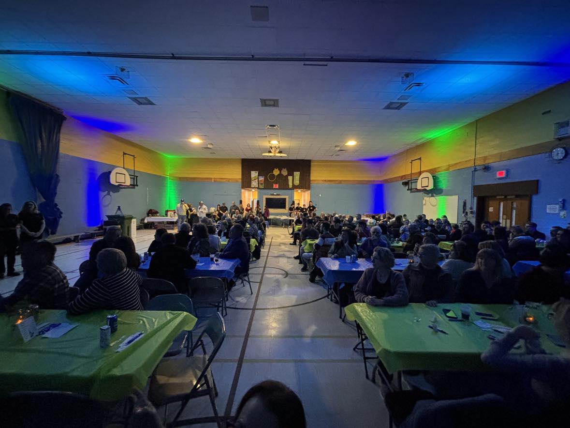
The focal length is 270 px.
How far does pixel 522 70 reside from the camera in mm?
5805

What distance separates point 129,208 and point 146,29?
1085 cm

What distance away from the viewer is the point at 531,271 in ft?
9.05

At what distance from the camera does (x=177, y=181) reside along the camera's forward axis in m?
18.2

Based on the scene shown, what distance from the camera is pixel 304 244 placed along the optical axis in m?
6.75

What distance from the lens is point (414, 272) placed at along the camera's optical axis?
110 inches

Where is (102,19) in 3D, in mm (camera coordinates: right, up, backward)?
(-2985, 3178, -4332)

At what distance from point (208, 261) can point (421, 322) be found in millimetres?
3228

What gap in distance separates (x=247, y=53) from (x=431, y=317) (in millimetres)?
5500

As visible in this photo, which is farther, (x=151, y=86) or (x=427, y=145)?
(x=427, y=145)

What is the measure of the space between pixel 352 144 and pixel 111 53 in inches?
414

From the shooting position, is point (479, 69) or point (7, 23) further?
point (479, 69)

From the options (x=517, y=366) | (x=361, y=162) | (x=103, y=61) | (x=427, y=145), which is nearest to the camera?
(x=517, y=366)

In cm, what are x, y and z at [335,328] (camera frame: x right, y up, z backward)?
(67, -153, -354)

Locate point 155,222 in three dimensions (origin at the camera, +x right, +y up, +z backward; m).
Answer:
(-7.47, -0.52, -15.29)

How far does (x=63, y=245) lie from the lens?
360 inches

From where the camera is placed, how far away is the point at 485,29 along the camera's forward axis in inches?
174

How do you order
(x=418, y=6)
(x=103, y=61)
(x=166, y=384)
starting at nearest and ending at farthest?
(x=166, y=384), (x=418, y=6), (x=103, y=61)

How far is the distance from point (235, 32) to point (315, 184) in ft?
47.2

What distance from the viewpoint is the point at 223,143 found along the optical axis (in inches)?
524

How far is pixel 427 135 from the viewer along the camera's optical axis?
11742 mm

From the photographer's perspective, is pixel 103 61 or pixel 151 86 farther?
pixel 151 86

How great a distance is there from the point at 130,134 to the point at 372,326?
1332 centimetres
